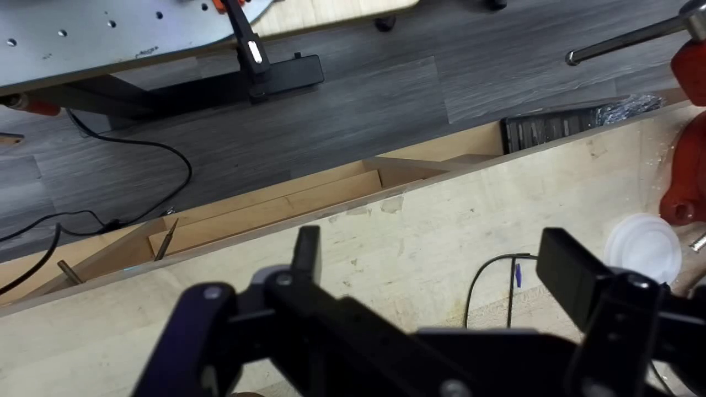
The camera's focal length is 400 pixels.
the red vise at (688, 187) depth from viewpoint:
42cm
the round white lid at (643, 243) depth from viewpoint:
43cm
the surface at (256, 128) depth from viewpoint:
123cm
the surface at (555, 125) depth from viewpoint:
104cm
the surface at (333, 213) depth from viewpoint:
37cm
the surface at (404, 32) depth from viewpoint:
129cm
